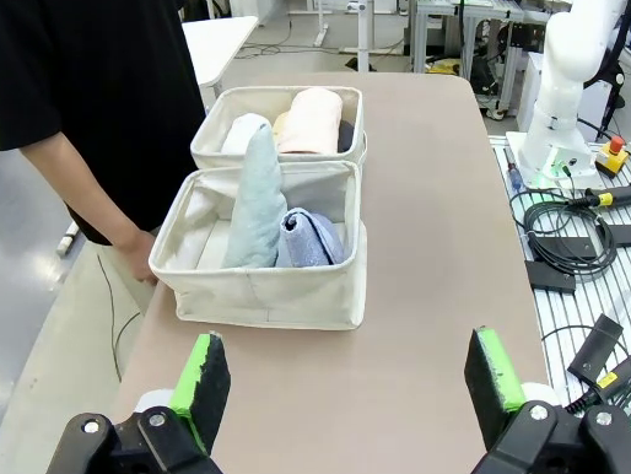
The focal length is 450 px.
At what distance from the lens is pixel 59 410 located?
4.696ft

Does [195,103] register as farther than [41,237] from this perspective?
No

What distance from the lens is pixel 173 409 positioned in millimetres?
105

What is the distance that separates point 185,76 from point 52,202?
80.81 inches

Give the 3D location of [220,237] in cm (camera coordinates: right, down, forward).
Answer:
(-16.3, 0.2, 75.0)

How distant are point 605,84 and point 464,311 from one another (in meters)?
2.092

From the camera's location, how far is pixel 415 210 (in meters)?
0.774

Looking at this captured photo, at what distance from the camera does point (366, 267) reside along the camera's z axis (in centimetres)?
69.4

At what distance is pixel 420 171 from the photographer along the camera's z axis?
0.847 m

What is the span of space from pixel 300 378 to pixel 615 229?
79.9 centimetres

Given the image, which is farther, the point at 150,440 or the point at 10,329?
the point at 10,329

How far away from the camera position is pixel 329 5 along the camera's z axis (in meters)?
3.998

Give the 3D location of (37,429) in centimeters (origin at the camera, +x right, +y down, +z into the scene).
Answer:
(-108.5, 75.1, 137.6)

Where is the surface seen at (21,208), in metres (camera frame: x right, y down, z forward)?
(-1.810, -0.161, 2.313)

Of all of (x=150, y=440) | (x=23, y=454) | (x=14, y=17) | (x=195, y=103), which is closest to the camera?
(x=150, y=440)

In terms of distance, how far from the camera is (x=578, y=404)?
2.021 ft

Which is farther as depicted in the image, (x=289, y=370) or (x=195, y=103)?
(x=195, y=103)

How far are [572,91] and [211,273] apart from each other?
871mm

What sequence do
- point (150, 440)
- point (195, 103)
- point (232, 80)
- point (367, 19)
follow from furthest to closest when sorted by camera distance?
point (232, 80), point (367, 19), point (195, 103), point (150, 440)

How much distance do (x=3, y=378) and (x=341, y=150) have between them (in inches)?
70.40

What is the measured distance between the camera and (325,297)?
0.564m

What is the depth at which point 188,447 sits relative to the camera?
0.297ft

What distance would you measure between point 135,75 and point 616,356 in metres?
0.971
